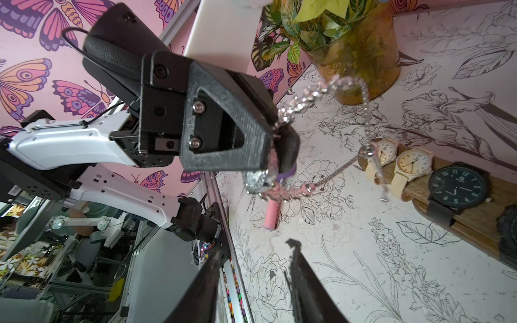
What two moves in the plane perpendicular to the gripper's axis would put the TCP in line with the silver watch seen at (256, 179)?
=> 0.001m to the right, 0.043m up
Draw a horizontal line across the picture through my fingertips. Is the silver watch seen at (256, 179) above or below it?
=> above
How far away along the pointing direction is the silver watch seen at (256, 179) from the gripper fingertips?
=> ~0.008m
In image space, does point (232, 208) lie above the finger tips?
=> yes
